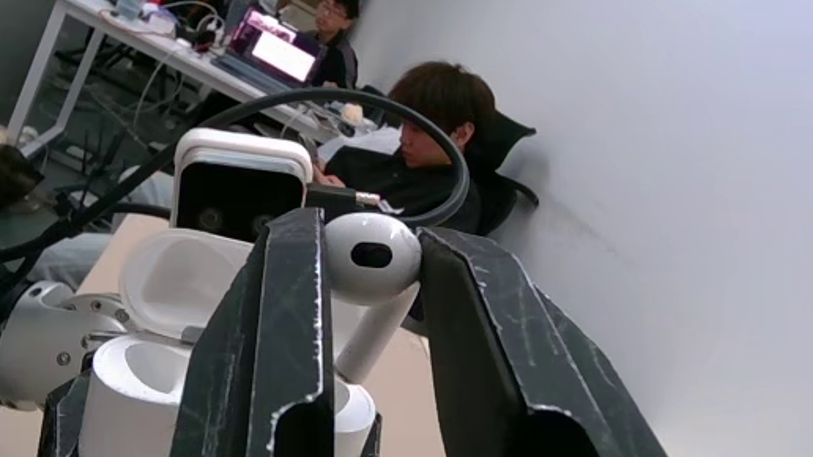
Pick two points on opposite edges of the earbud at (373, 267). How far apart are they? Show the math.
Physical span ≈ 1.5 cm
Opposite edges: (373, 213), (373, 304)
Span in the image = 304 − 213 = 91 px
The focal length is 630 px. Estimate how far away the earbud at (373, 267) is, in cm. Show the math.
Depth = focal length × physical span / span in the image = 630 × 1.5 / 91 = 10.4 cm
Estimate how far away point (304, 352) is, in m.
0.063
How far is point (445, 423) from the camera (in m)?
0.081
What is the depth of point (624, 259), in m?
1.040
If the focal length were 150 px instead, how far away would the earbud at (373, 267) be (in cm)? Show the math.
Depth = focal length × physical span / span in the image = 150 × 1.5 / 91 = 2.5 cm
